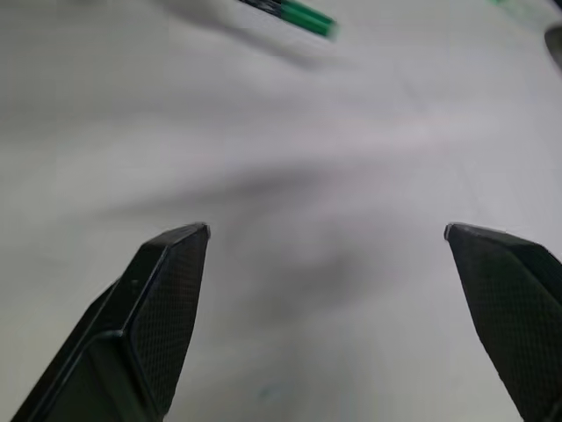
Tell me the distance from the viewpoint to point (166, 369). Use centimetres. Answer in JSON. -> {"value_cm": 7.0}
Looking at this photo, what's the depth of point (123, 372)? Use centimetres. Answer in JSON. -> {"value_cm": 5.8}
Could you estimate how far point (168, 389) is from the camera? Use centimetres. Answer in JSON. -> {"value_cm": 7.2}
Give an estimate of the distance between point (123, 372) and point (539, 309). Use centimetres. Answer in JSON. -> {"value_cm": 7.5}
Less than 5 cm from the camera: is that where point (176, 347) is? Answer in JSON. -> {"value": false}
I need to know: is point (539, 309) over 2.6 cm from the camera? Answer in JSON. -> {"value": true}
